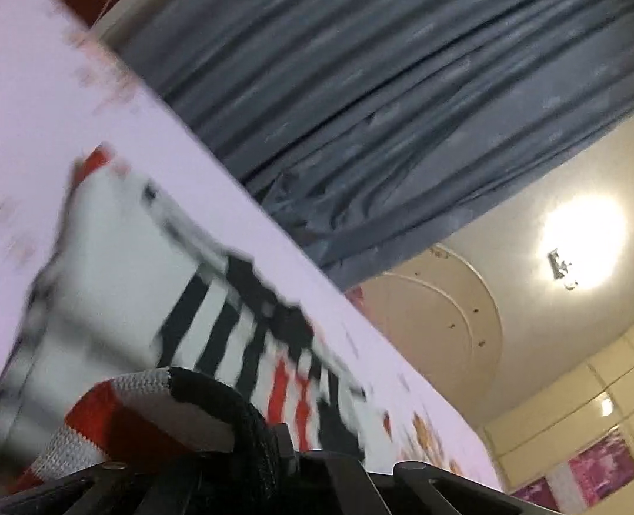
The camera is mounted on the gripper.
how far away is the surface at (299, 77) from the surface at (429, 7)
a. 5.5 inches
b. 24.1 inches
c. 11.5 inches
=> b.
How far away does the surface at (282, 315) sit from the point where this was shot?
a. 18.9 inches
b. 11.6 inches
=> a.
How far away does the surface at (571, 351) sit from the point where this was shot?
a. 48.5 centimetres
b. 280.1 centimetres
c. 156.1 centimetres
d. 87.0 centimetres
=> b.
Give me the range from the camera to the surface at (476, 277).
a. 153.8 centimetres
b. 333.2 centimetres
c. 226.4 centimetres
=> c.
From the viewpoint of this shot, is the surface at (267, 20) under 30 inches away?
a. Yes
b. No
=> b.
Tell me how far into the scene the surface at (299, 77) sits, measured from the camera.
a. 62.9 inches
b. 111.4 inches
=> a.
